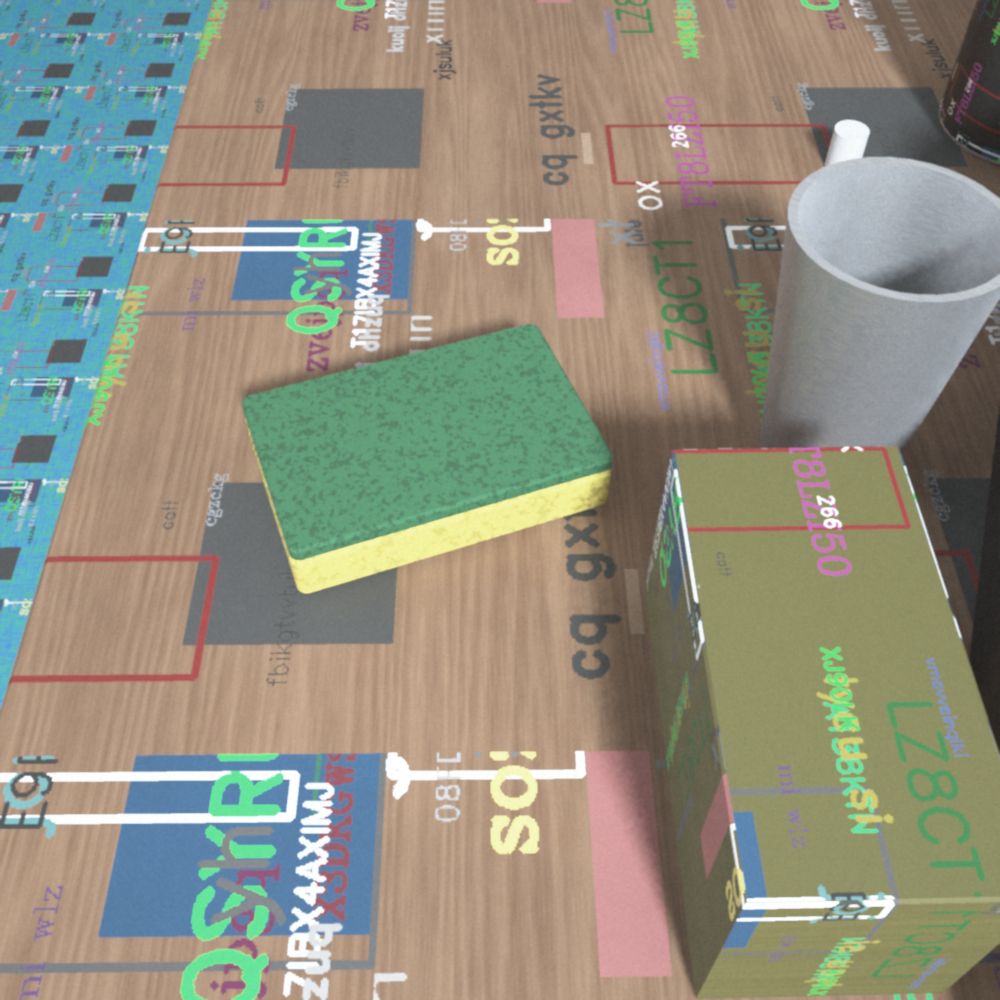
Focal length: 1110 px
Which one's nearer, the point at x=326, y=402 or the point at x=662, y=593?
the point at x=662, y=593
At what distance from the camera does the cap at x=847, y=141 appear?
0.487 m
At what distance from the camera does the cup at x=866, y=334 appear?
0.316 m
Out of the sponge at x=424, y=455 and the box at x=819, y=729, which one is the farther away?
the sponge
